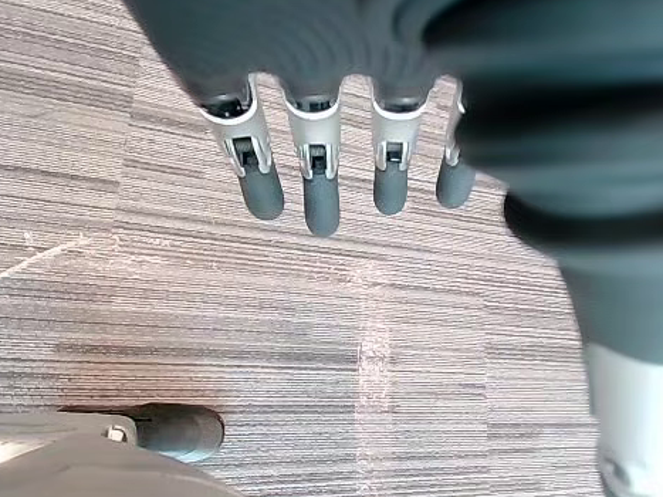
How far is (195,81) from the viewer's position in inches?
3.63

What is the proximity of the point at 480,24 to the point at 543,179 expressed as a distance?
0.073ft

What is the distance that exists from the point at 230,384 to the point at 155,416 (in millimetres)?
91

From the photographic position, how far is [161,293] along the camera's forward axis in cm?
52.8

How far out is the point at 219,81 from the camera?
0.090 meters

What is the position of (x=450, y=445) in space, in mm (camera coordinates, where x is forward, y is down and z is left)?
(595, 286, -174)

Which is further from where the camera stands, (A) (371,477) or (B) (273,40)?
(A) (371,477)

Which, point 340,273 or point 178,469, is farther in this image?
point 340,273

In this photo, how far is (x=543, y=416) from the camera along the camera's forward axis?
64.9 cm

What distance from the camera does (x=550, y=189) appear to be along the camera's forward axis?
62 mm

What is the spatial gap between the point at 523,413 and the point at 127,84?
72.8cm

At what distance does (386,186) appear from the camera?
0.175 metres

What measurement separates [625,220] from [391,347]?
563 millimetres

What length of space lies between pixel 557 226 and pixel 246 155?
0.327 ft

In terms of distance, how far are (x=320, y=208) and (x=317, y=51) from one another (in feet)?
0.345

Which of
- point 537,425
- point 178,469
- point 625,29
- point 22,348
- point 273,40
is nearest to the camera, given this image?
point 625,29

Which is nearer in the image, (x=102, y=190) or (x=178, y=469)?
(x=178, y=469)

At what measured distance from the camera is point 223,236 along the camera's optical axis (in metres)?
0.564

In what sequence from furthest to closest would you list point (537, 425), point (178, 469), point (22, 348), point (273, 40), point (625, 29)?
1. point (537, 425)
2. point (22, 348)
3. point (178, 469)
4. point (273, 40)
5. point (625, 29)

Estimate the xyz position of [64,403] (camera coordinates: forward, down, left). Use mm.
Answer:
(481, 174, 297)

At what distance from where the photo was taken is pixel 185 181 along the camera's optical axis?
22.24 inches

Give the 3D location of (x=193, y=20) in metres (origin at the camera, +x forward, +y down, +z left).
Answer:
(0.074, -0.037, 0.022)

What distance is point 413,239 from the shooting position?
64.7 cm
